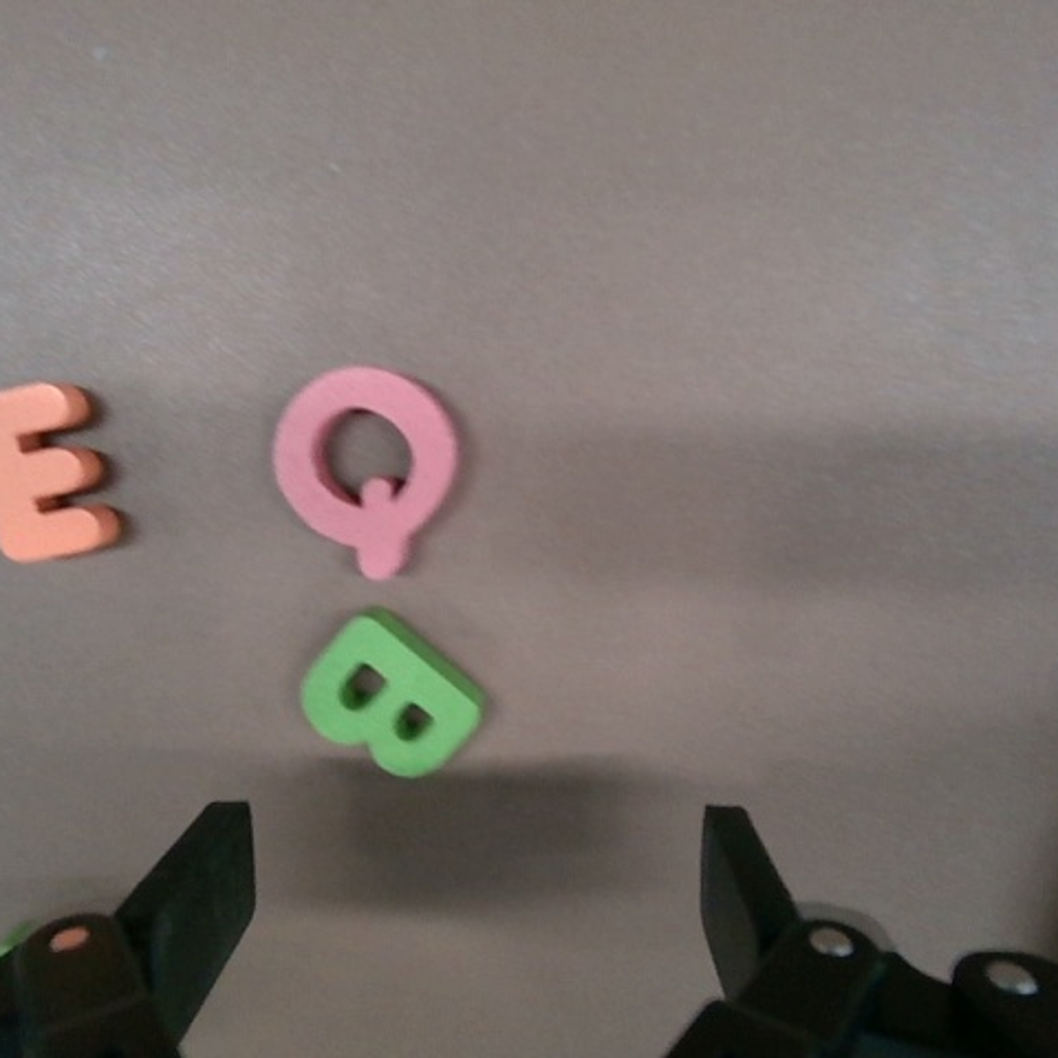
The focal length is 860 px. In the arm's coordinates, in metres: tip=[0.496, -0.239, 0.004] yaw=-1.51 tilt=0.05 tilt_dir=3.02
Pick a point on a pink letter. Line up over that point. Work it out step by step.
Pink letter: at (378, 527)
Spot straight below the gripper: (480, 827)
Offset right in the picture ~ -0.016 m
Offset up in the picture ~ 0.065 m
Picture right, in the arm's axes = (cos(yaw), sin(yaw)) = (cos(-1.51), sin(-1.51)) = (0.061, -0.998)
Picture up, in the arm's axes = (-sin(yaw), cos(yaw)) = (0.998, 0.061)
Move = offset right * picture right + offset up * picture up = -0.016 * (0.061, -0.998) + 0.065 * (0.998, 0.061) = (0.064, 0.020) m
Target = tip + move = (0.496, -0.239) + (0.064, 0.020) = (0.560, -0.219) m
Length of the move = sqrt(0.064**2 + 0.020**2) = 0.067 m
Lined up already (within 0.02 m)? 0.067 >= 0.02, so no
